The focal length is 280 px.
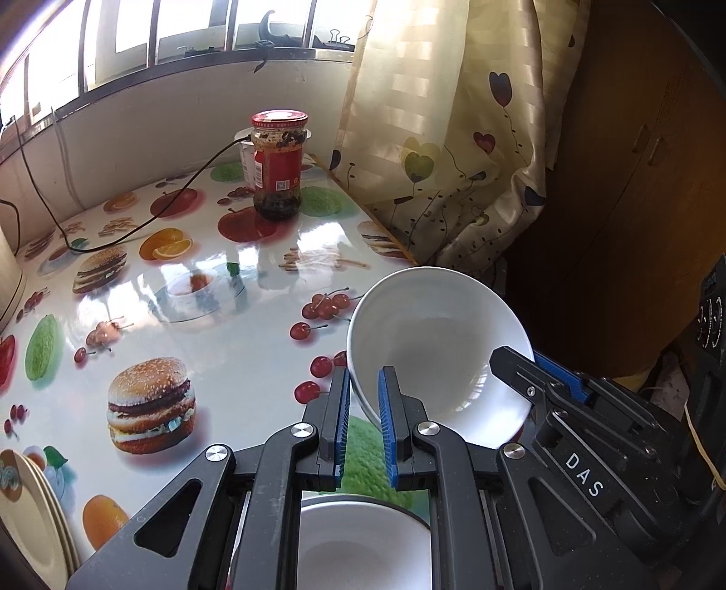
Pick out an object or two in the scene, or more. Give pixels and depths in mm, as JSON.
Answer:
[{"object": "table", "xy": [236, 282], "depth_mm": 267}]

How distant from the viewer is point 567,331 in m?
0.720

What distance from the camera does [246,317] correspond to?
0.243 m

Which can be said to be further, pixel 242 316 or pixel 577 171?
pixel 577 171

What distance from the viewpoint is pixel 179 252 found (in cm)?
28.1

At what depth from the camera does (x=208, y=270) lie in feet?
0.890

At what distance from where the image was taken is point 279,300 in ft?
0.863

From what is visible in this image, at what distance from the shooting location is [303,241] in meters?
0.324

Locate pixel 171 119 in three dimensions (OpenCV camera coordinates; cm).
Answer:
(-32.9, -32.1, 31.8)

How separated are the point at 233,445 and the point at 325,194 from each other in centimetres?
36.0

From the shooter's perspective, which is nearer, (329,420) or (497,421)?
(329,420)

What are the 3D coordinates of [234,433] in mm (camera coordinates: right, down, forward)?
(-95, 97, 177)

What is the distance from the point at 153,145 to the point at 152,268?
11.13 inches

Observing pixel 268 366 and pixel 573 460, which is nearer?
pixel 573 460

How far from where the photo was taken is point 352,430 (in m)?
0.197

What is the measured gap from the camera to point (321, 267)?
300 millimetres

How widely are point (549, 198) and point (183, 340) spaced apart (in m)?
0.937

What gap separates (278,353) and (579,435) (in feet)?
0.712
